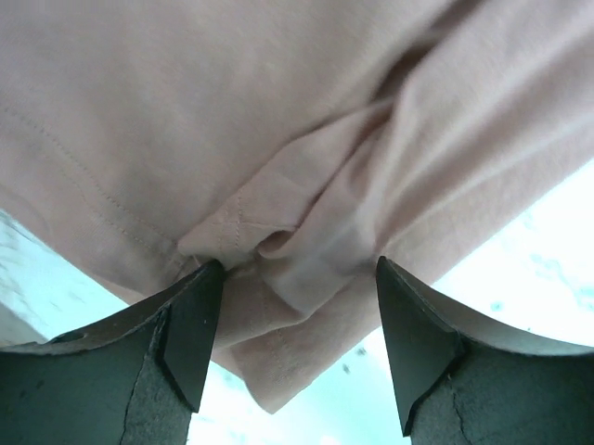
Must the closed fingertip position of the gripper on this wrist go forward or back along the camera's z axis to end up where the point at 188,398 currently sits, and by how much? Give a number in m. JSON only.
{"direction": "back", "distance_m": 0.044}

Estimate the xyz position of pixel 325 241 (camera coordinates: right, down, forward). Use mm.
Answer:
(9, 7, 139)

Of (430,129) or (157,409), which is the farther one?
(430,129)

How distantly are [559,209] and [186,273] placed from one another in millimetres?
166

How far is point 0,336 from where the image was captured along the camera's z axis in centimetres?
15.6

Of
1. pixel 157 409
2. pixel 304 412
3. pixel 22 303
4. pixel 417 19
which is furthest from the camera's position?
pixel 304 412

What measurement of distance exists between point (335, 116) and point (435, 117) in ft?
0.119

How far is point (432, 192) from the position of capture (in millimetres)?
142

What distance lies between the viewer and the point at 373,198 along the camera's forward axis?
13.7 cm

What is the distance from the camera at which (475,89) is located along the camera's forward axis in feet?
0.423

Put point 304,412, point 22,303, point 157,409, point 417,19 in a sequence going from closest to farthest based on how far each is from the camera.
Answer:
point 157,409 → point 417,19 → point 22,303 → point 304,412

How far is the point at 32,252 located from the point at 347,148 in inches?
5.16

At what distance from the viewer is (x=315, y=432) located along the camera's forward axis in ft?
0.646

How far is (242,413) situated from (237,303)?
71 millimetres

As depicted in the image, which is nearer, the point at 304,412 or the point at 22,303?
the point at 22,303

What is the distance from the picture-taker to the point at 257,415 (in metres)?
0.188

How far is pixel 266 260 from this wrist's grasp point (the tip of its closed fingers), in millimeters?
13

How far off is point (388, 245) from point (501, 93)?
0.230 feet

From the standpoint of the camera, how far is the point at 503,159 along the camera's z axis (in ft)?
0.457

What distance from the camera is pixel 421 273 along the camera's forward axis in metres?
0.154

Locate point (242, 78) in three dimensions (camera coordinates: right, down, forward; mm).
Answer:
(-21, -52, 130)

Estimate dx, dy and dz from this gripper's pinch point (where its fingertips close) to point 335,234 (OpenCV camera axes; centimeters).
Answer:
(1.4, -1.5, -1.1)

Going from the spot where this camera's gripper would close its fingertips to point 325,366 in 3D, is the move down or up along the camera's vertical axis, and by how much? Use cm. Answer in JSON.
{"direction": "down", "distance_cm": 4.6}

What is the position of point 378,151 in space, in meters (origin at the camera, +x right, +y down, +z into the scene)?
(0.028, -0.027, 0.134)

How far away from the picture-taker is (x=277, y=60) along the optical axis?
0.129 m

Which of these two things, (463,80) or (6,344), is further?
(6,344)
